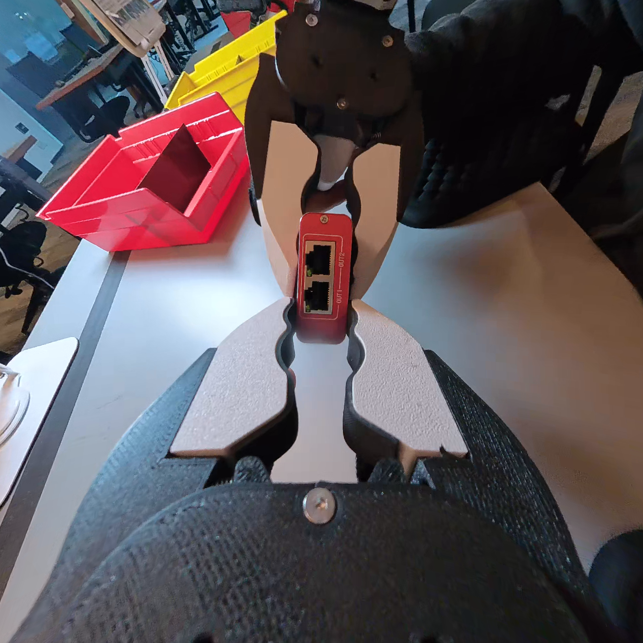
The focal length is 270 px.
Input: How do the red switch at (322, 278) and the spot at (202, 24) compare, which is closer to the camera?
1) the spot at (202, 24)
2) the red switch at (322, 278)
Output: 2
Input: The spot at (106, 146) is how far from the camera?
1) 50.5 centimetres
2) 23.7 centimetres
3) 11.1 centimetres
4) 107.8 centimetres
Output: 1
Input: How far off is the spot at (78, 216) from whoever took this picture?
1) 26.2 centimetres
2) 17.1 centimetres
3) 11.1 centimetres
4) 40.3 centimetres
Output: 4
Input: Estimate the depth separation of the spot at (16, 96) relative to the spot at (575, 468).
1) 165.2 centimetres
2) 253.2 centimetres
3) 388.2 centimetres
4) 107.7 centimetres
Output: 3
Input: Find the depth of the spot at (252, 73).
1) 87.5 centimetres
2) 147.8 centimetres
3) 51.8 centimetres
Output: 3
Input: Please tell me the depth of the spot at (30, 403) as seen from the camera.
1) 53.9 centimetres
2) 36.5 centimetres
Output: 2
